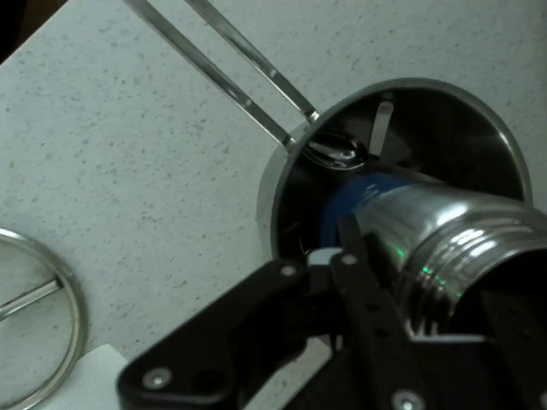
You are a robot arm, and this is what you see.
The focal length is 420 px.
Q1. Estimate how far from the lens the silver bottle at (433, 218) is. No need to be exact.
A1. 14 centimetres

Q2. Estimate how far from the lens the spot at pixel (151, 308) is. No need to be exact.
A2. 32 centimetres

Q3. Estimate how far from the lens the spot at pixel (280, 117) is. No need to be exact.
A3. 32 centimetres

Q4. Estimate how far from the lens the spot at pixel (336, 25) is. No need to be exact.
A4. 32 centimetres

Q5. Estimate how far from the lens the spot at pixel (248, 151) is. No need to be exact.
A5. 32 centimetres

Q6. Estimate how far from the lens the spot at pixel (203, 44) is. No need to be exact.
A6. 30 centimetres

